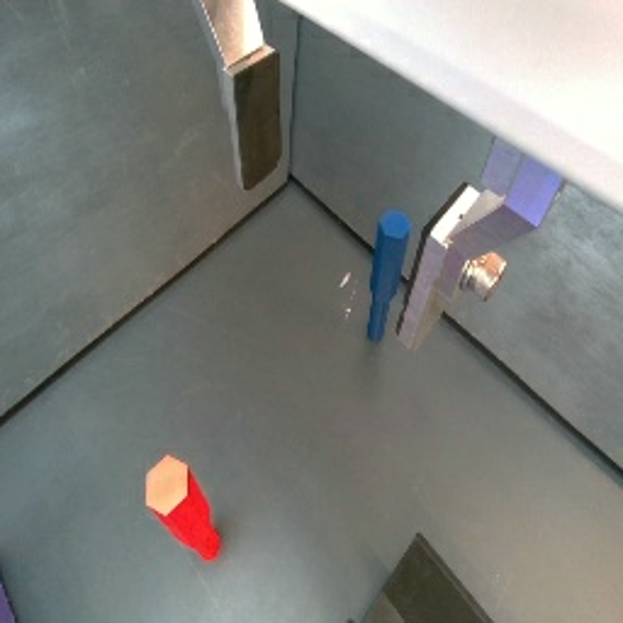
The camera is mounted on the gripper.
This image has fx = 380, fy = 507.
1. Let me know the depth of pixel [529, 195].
approximately 8.6 centimetres
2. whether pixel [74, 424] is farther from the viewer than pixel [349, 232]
no
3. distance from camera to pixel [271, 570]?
approximately 26.2 centimetres
